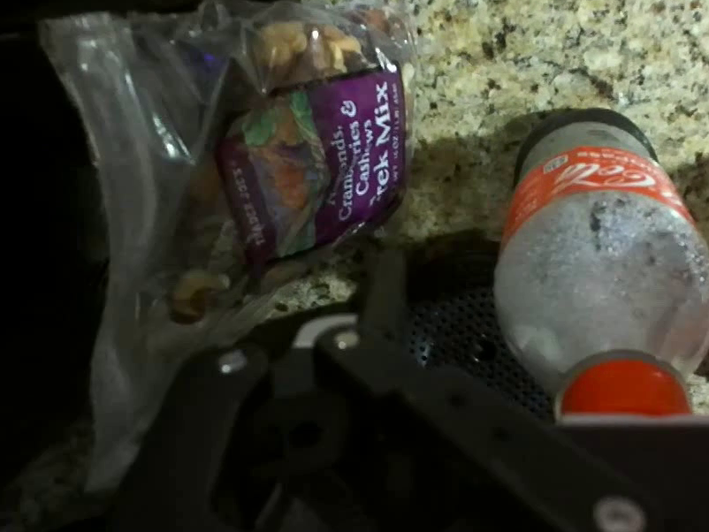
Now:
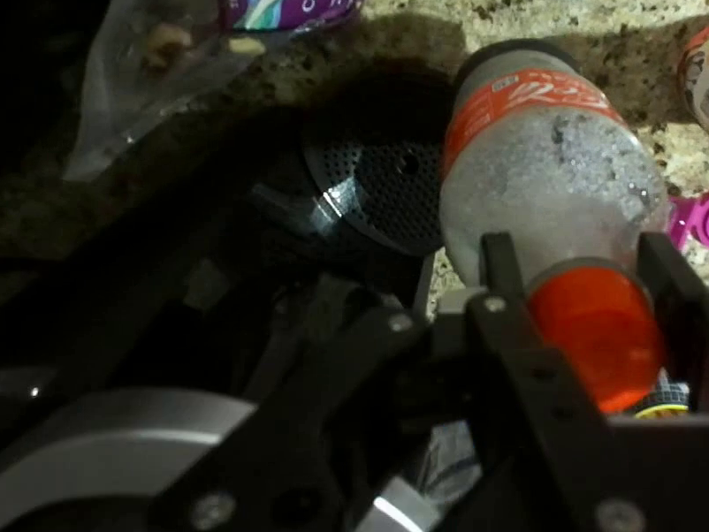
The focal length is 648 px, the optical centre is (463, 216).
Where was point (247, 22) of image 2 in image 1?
[280, 250]
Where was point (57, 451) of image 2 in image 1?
out of view
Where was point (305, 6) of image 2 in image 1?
[342, 215]
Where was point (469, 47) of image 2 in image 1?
hidden
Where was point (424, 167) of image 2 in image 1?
[502, 350]
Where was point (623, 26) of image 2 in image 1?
[698, 154]
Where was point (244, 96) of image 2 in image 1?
[298, 300]
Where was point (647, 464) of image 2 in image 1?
on the gripper
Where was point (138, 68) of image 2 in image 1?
[163, 333]
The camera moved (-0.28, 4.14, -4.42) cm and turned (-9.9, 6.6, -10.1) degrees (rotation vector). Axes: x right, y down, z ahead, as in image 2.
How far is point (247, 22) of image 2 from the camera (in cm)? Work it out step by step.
In image 1: (280, 250)
Lens distortion: small
With the camera's turn undone = (280, 250) rotated by (9.9, -6.6, 10.1) degrees = (201, 96)
Shift in y = 96 - 22 = 74 px
Pixels from centre = 96 - 216 = -120 px
Depth = (focal length × move down - pixels from centre × move ahead) / shift = (648 × 4.14 - (-120) × (-4.42)) / 74 = (2682.72 - 530.4) / 74 = 2152.32 / 74 = 29.1 cm
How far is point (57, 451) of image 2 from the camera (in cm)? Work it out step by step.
In image 1: out of view, so can't triangulate
Depth ≈ 14.6 cm
